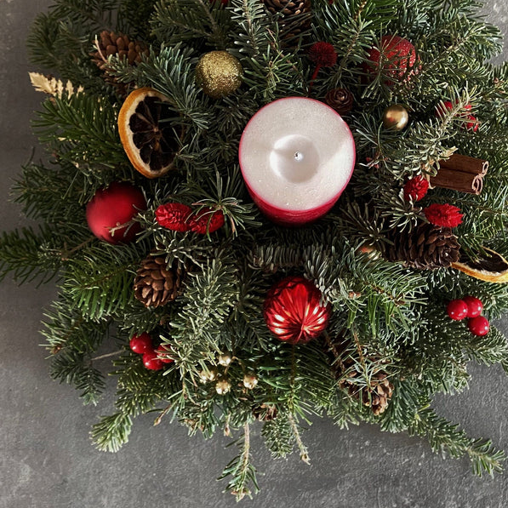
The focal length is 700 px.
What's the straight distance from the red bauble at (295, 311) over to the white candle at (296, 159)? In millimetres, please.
Roughly 90 millimetres in a straight line.
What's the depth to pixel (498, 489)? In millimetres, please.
Somewhere near 621 millimetres.
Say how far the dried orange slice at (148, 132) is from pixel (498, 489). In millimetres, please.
Looks like 444 millimetres.
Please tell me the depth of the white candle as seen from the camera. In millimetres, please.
I'd say 405 millimetres.
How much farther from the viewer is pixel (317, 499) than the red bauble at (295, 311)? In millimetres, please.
199 millimetres, approximately.
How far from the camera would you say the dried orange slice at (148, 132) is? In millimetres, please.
I'd estimate 447 millimetres.
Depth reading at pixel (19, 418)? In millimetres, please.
That's 617 millimetres.
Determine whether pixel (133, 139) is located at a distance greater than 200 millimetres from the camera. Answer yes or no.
Yes.
